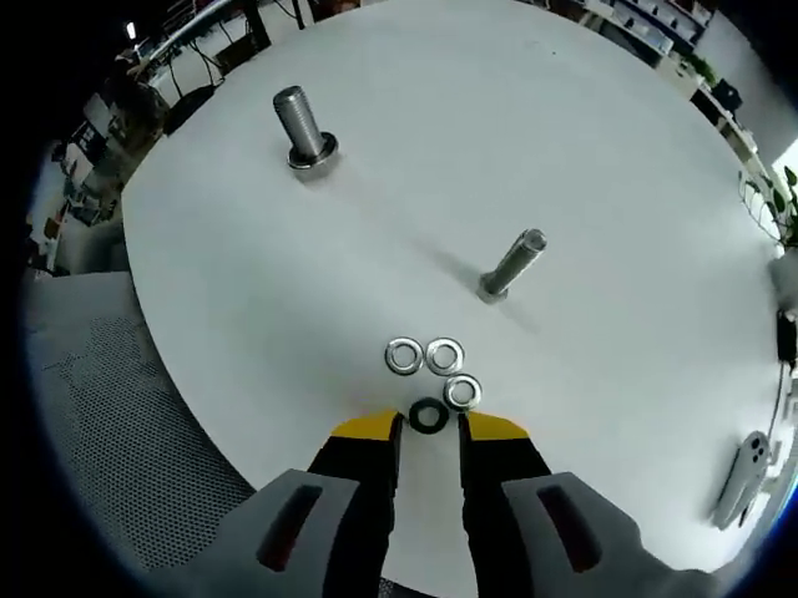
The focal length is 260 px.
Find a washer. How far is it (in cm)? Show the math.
Location: (442, 343)
Edges: (425, 356), (464, 356)
Size in pixels = 464 - 425 = 39 px
Real size ~ 2.0 cm
Distance from the camera = focal length * real size / size in pixels = 260 * 2.0 / 39 = 13.3 cm
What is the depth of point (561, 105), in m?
0.186
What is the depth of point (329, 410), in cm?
12.4
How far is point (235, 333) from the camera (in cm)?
13.4
